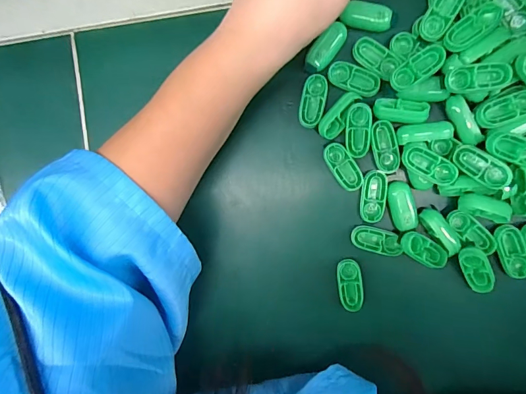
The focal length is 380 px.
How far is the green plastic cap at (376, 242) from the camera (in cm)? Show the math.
Edges: (350, 234), (402, 248)
Physical size ~ 3.6 cm
Size in pixels = sqrt((402 - 350)**2 + (248 - 234)**2) = 54 px
Distance = focal length * physical size / size in pixels = 380 * 3.6 / 54 = 25.3 cm
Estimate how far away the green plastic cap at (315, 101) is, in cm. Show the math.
Edges: (318, 73), (307, 128)
Physical size ~ 3.7 cm
Size in pixels = sqrt((318 - 307)**2 + (128 - 73)**2) = 56 px
Distance = focal length * physical size / size in pixels = 380 * 3.7 / 56 = 25.1 cm
